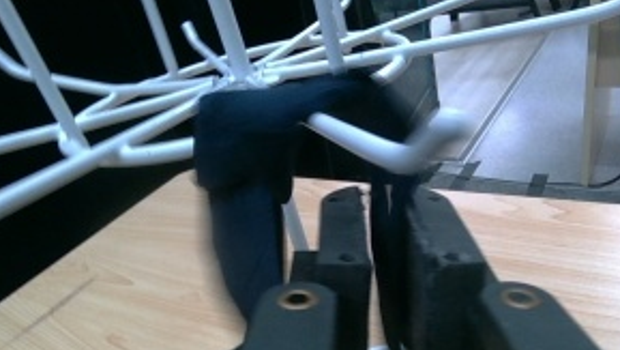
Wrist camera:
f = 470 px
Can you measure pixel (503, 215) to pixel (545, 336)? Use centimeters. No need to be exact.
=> The distance is about 34 cm.
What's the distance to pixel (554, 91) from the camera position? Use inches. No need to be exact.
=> Its depth is about 79 in.
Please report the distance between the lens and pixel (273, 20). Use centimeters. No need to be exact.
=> The camera is 132 cm from pixel (273, 20).
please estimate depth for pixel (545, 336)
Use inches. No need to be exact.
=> The camera is 2 in from pixel (545, 336).
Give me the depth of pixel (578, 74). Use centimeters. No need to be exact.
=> 207 cm, roughly.
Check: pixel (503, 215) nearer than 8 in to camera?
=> No
